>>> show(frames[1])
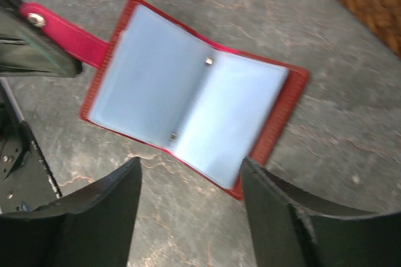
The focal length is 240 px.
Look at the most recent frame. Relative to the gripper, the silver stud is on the left.
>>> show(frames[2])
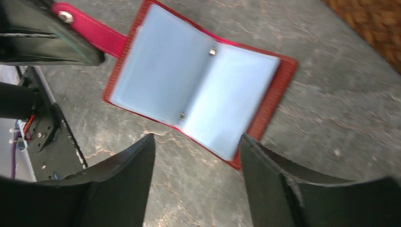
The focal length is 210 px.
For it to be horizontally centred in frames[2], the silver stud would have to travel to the right.
